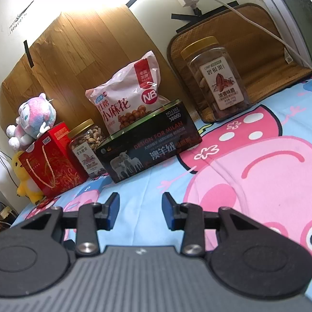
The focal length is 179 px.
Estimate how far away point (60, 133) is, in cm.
51.4
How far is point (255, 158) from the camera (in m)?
0.179
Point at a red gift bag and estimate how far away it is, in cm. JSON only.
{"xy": [53, 161], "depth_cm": 50.6}
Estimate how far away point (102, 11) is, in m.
0.407
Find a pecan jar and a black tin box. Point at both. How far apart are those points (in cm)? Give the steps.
Pecan jar: at (215, 79), depth ~ 30.3 cm
Black tin box: at (149, 146), depth ~ 32.9 cm
Gap across the image ~ 18.3 cm
Depth gap = 32.9 - 30.3 = 2.6 cm
Straight-line distance = sqrt(gap across the image**2 + depth gap**2) = sqrt(18.3**2 + 2.6**2) = 18.5 cm
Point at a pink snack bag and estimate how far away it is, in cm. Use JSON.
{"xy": [127, 96], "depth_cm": 45.3}
